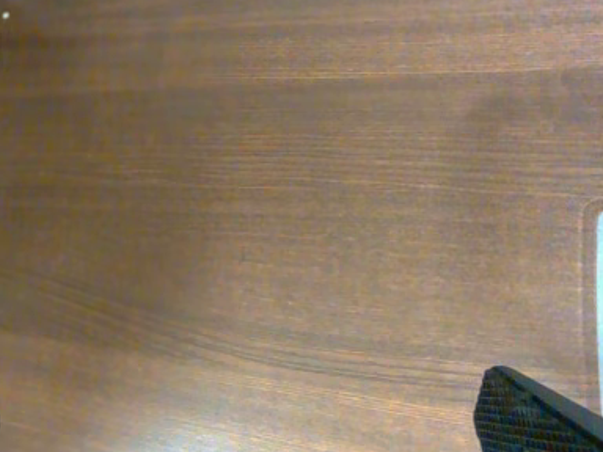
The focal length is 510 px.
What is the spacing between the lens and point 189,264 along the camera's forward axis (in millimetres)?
496

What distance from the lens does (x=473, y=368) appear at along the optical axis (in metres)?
0.428

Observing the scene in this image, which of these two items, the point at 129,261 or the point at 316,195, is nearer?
the point at 316,195

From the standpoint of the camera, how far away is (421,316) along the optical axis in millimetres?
441

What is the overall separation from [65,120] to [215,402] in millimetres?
353

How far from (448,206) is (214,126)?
234 mm

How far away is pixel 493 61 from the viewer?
45.0cm

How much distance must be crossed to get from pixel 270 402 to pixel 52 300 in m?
0.265

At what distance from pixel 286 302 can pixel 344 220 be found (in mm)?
91

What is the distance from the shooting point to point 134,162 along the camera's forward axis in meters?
0.525

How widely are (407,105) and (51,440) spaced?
491mm

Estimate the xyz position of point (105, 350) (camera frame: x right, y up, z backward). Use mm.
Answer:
(-202, -129, -509)

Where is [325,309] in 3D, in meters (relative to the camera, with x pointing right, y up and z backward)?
(0.020, -0.074, -0.460)

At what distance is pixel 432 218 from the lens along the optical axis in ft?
1.469

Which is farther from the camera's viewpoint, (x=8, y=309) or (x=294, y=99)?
(x=8, y=309)

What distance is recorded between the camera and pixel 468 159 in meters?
0.446

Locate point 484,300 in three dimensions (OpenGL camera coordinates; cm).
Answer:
(14.5, -6.0, -43.1)

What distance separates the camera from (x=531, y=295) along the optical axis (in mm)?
424

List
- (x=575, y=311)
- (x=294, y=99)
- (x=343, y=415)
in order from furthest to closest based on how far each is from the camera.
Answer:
(x=294, y=99) → (x=343, y=415) → (x=575, y=311)

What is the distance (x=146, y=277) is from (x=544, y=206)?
0.364 m

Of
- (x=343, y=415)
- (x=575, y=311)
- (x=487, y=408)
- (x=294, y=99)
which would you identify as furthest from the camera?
(x=294, y=99)

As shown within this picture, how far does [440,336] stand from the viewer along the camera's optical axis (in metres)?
0.436

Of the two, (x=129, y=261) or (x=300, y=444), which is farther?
(x=129, y=261)
